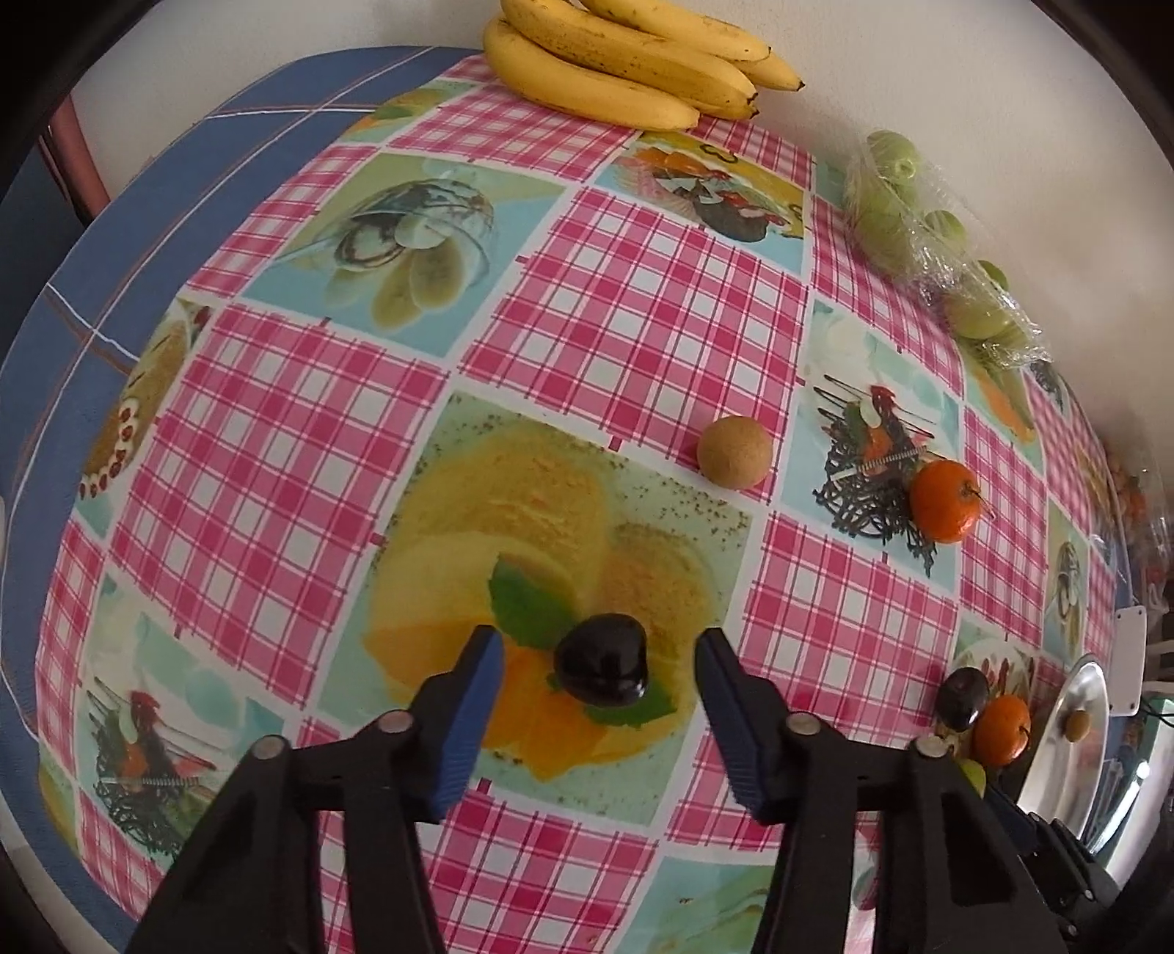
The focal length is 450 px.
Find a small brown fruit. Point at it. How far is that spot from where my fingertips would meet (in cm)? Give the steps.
Where the fingertips would meet: pixel (594, 634), depth: about 13.1 cm
Small brown fruit: pixel (735, 452), depth: about 13.6 cm
Ahead = object depth - fingertip depth = 13.6 - 13.1 = 0.5 cm
Right of the fingertips: about 4.4 cm
Down from the fingertips: about -5.5 cm
Total distance = sqrt(ahead^2 + right^2 + down^2) = sqrt(0.5^2 + 4.4^2 + (-5.5)^2) = 7.1 cm
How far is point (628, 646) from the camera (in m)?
0.12
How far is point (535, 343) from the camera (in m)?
0.15
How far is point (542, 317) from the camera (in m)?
0.16
